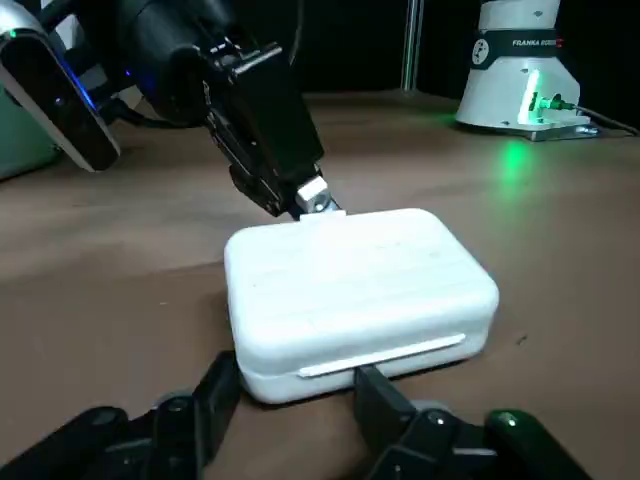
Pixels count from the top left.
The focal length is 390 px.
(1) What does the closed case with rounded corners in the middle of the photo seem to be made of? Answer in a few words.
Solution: Hard plastic
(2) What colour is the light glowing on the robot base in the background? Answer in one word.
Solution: Green
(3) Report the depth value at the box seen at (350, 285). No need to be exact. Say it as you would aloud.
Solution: One hundred fifty millimetres.
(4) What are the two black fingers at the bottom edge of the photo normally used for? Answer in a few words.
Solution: Gripping and holding objects
